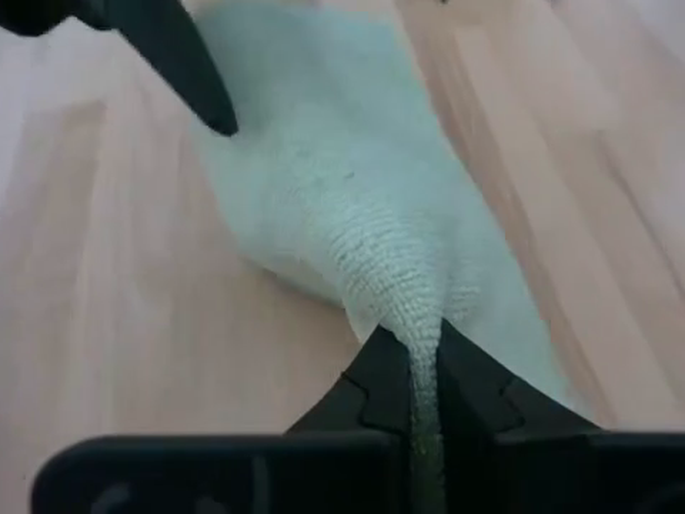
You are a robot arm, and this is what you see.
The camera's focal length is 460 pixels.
Which of point (110, 319) or point (490, 87) is the shorter distance from the camera? Answer: Point (110, 319) is in front.
Depth check: which is nearer the camera, point (140, 122) or point (17, 334)? Answer: I'd say point (17, 334).
Which sits closer to the camera, point (622, 37) or point (572, 237), in this frame? Answer: Point (572, 237), I think.
How far does the camera sit from point (154, 96)? Give it in centimetres. Answer: About 28.7 cm from the camera.
How far is point (154, 96) from point (572, 237)? Give it in centimetres. Answer: Best guess: 24.9 cm.
